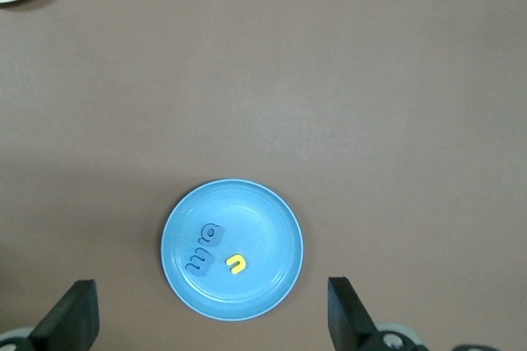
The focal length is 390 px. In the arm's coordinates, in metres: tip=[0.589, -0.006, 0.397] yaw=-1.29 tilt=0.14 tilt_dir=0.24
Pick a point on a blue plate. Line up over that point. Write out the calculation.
Blue plate: pixel (231, 243)
Spot straight below the gripper: (228, 191)
Gap right in the image ≈ 0.004 m
Gap up in the image ≈ -0.076 m
Image right, in the arm's axes = (cos(yaw), sin(yaw)) = (cos(-1.29), sin(-1.29)) = (0.277, -0.961)
Image up, in the arm's axes = (-sin(yaw), cos(yaw)) = (0.961, 0.277)
Move = gap right * image right + gap up * image up = 0.004 * (0.277, -0.961) + (-0.076) * (0.961, 0.277) = (-0.072, -0.025) m
Target = tip + move = (0.589, -0.006) + (-0.072, -0.025) = (0.517, -0.031) m
Distance to move = sqrt((-0.072)^2 + (-0.025)^2) = 0.076 m
Lined up before the move (within 0.02 m)? 0.076 >= 0.02, so no
